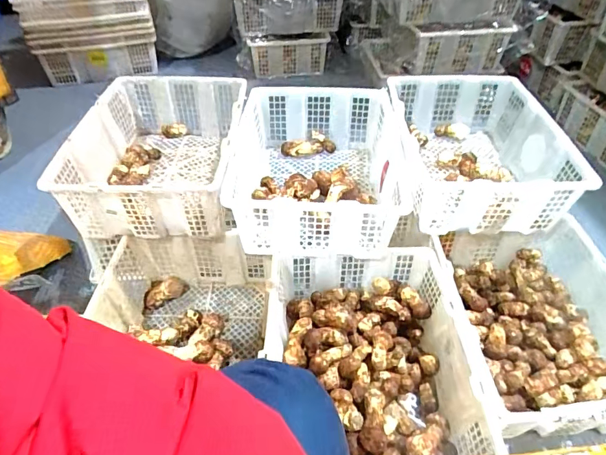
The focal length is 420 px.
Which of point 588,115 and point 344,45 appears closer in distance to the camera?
point 588,115

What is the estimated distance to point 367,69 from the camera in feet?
5.862

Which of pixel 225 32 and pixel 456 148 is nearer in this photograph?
pixel 456 148

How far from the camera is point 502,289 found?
0.968 meters

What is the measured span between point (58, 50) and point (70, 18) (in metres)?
0.135

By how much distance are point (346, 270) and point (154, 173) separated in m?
0.531

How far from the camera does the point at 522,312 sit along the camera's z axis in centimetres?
92.5

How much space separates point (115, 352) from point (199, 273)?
0.734 metres

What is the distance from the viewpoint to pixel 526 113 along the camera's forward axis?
1.047 meters

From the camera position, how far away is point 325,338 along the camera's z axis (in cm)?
80.9

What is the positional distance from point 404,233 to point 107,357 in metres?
0.841

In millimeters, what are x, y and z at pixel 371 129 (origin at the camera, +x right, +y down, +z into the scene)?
(185, -265, 1138)

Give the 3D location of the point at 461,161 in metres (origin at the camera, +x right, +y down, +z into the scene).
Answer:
(0.396, -0.164, 1.049)

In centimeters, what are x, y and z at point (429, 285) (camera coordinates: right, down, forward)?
(27.1, 12.4, 90.1)

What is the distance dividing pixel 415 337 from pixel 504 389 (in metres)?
0.187

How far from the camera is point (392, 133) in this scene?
41.25 inches

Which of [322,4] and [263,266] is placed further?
[322,4]

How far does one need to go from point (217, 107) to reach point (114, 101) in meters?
0.259

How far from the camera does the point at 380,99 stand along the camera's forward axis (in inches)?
43.43

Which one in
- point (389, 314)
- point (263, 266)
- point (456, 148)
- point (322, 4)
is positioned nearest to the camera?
point (389, 314)

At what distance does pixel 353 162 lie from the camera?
44.26 inches

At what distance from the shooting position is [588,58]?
1.455 metres

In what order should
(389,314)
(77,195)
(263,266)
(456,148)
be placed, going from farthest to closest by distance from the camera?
(456,148) > (263,266) > (389,314) > (77,195)
